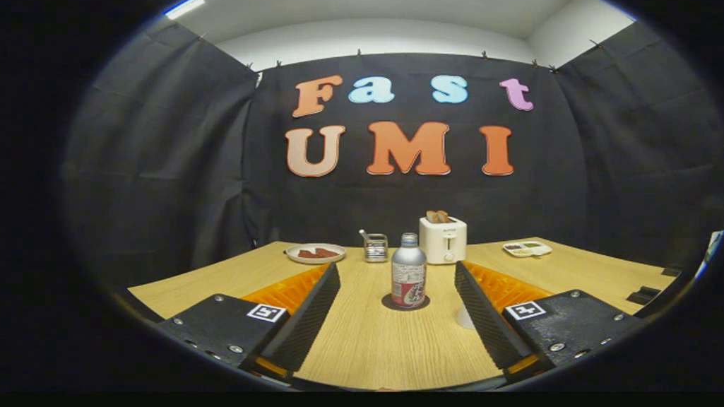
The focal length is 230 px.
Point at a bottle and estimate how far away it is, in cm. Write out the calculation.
Position in the image: (408, 273)
Endpoints: (391, 270), (426, 270)
Apparent span = 426 − 391 = 35 px
Physical span ≈ 6.2 cm
Depth = focal length × physical span / apparent span = 230 × 6.2 / 35 = 40.7 cm
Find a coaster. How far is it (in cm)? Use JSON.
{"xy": [388, 304], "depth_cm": 41.1}
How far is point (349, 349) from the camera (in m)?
0.249
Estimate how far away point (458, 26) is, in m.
1.261
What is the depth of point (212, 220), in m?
0.819
